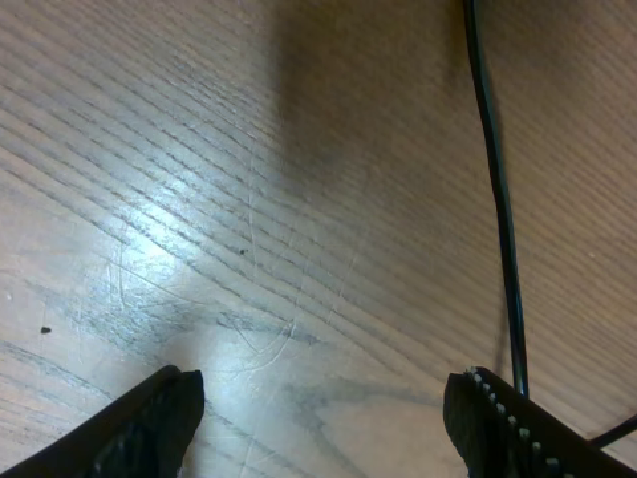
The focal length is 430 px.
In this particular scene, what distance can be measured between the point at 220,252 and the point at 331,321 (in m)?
0.059

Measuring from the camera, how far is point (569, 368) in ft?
0.713

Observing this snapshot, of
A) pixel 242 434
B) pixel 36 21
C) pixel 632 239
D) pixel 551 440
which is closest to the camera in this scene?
pixel 551 440

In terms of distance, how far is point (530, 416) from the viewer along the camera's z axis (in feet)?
0.227

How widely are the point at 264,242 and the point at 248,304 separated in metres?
0.031

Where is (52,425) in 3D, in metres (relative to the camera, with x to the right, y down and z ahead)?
(-0.128, 0.090, 0.207)

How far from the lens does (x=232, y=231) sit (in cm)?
17.8

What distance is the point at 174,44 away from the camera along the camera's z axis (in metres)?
0.151

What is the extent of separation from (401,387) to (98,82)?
0.610 feet

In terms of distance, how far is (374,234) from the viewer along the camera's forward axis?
18.2 centimetres

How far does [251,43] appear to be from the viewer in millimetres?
152

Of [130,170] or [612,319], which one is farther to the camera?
[612,319]

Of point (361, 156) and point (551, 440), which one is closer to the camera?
point (551, 440)

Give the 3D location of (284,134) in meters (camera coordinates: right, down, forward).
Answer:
(-0.013, -0.040, 0.165)

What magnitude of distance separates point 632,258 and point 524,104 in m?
0.094

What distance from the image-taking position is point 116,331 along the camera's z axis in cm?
19.1

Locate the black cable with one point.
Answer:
[498,199]

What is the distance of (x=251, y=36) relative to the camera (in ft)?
0.497
